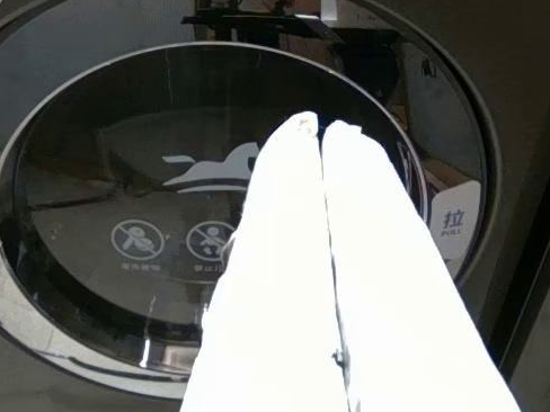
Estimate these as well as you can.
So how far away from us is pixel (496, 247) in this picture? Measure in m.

0.78

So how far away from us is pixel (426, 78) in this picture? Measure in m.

0.63

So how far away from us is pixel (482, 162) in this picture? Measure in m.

0.70

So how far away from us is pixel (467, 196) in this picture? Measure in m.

0.73

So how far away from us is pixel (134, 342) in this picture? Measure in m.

0.84

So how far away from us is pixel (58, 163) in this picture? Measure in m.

0.67

